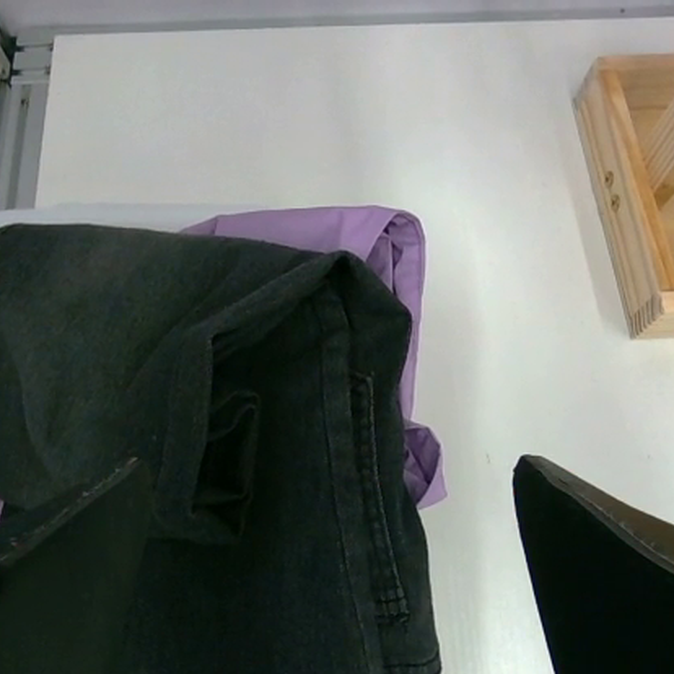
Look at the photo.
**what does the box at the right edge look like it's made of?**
light-coloured wood

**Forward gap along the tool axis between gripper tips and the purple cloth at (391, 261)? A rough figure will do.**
About 17 centimeters

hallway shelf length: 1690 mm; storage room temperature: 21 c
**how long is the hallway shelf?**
1690 mm

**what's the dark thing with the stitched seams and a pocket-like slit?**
it's a piece of dark denim clothing.

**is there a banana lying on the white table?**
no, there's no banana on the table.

